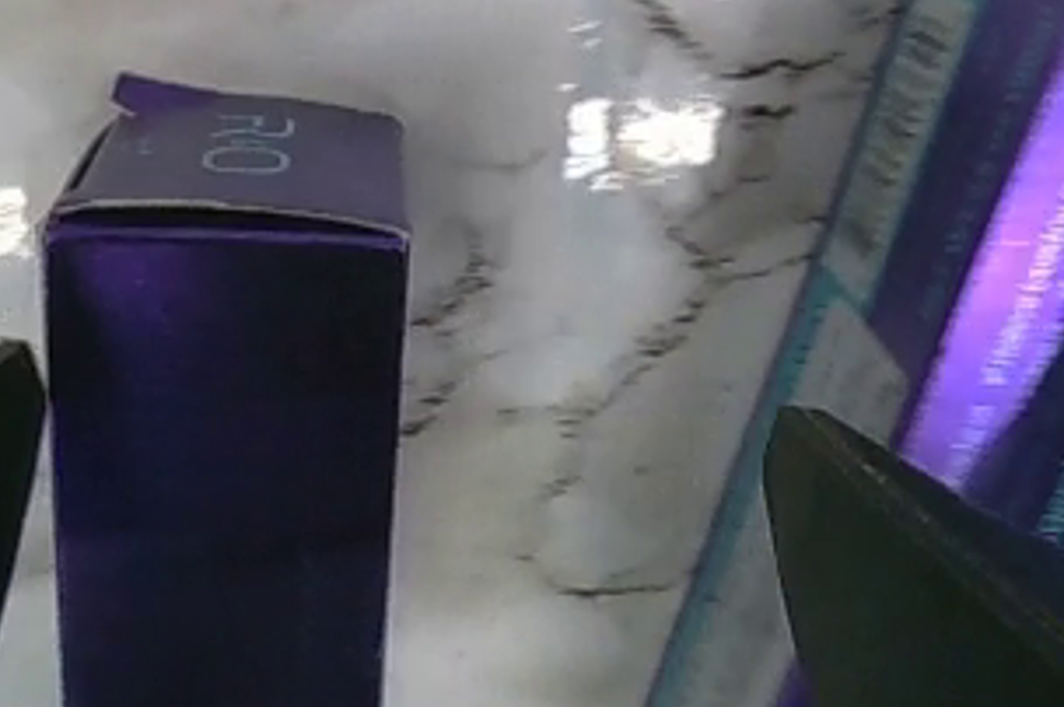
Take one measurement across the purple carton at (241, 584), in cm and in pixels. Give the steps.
Real span ≈ 3.7 cm
Edge pixels: (61, 584), (386, 584)
Span in the image = 386 - 61 = 325 px
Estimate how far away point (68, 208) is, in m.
0.14
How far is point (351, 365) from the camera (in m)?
0.15
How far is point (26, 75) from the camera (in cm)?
18.8
